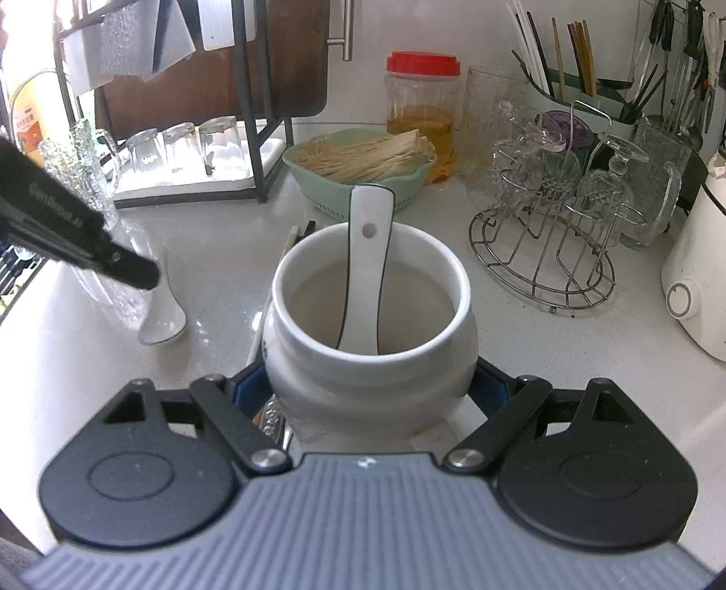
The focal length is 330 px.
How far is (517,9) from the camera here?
25.7 cm

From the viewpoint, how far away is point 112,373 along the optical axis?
0.212 m

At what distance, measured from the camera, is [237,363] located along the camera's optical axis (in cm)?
22.9

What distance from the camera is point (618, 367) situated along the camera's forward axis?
21.9 cm

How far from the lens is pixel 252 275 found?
0.297m

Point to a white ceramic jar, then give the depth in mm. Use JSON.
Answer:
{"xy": [318, 359], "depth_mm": 82}

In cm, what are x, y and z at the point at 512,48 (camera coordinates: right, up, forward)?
(20.4, 32.6, 35.9)

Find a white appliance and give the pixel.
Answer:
(699, 291)

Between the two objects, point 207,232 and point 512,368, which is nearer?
point 512,368

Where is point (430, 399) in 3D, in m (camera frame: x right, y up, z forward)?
(0.018, -0.034, 0.089)

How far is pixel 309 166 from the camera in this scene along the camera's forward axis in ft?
1.157

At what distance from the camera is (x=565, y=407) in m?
0.076

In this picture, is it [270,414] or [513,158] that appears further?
[513,158]

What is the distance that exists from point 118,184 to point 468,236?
1.614 ft

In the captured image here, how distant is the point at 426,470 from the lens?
0.174 ft

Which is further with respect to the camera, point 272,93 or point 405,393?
point 272,93

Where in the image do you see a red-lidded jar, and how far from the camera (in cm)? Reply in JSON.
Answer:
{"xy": [422, 105], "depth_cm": 36.9}

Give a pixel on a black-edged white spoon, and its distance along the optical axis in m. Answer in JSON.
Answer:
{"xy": [368, 254], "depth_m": 0.113}

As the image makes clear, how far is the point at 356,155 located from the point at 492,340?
0.224 meters

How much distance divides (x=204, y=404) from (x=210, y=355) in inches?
7.24

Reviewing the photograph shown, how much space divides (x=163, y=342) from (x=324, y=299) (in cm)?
19.8

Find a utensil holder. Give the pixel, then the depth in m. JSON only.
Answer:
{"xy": [572, 91], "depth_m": 0.336}
